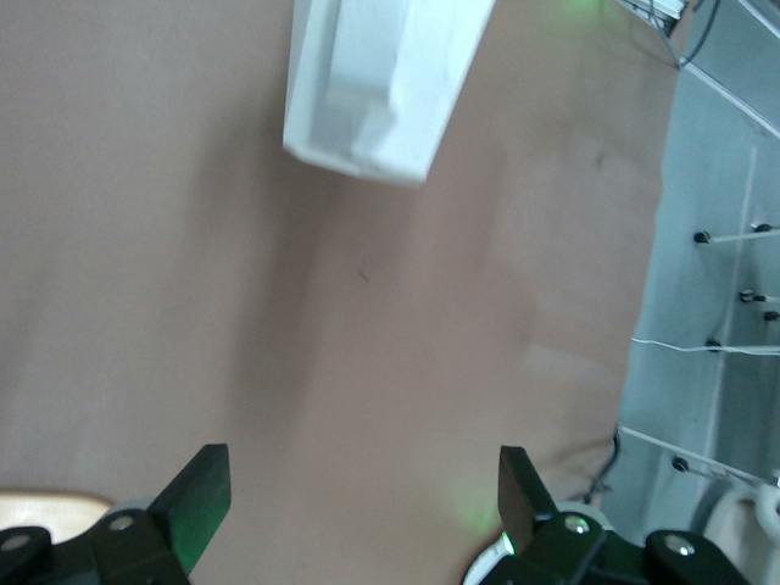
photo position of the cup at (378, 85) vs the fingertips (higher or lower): higher
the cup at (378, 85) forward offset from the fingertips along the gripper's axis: 0.01 m
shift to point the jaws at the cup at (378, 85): right by 0.00 m, up by 0.13 m
